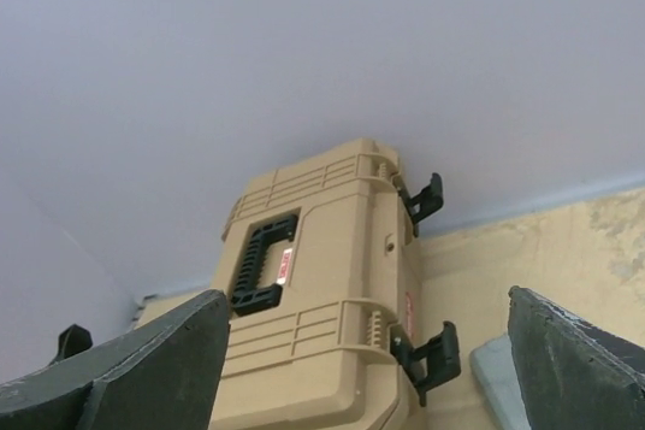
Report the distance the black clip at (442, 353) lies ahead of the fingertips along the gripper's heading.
17.4 centimeters
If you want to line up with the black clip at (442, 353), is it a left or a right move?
right
